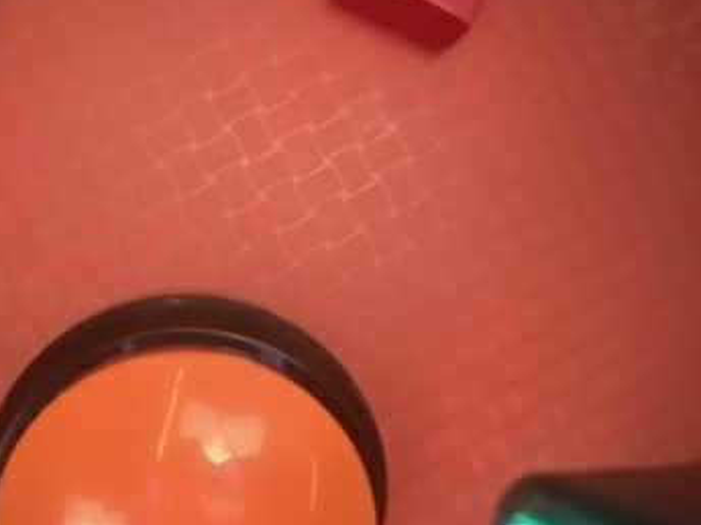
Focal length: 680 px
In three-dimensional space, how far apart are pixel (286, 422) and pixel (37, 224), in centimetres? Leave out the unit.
7.1
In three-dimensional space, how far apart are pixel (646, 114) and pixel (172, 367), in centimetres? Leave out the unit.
12.8
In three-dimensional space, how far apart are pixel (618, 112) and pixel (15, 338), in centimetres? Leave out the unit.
14.7
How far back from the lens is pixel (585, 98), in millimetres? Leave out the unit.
167
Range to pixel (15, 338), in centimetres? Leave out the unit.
13.5
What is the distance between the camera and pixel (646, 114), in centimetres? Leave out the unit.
17.1
